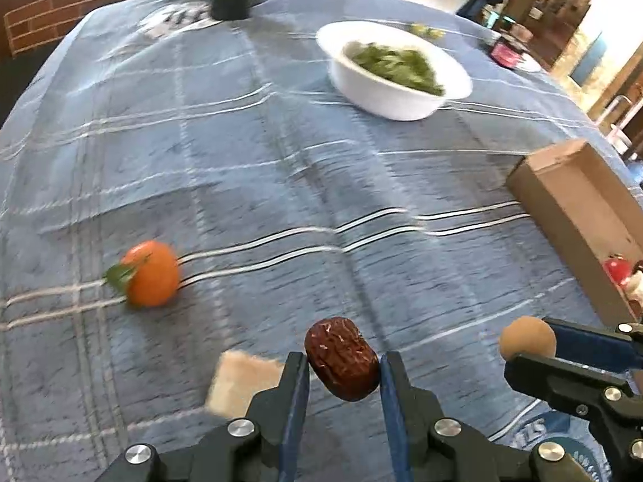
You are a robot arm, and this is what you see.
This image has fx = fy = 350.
Prompt: If you numbered the wrinkled red date and the small orange fruit at 146,276 from left to right, which would get number 1: the small orange fruit at 146,276 or the wrinkled red date?
Response: the small orange fruit

Prompt: If the arm swaps the places of the small orange fruit at 146,276 and the wrinkled red date, which way does the small orange fruit at 146,276 travel in the image, right or left?
Response: right

Prompt: In a top-to-bottom list of what's in the photo, would the wrinkled red date be placed ahead of the small orange fruit at 146,276?
Response: no

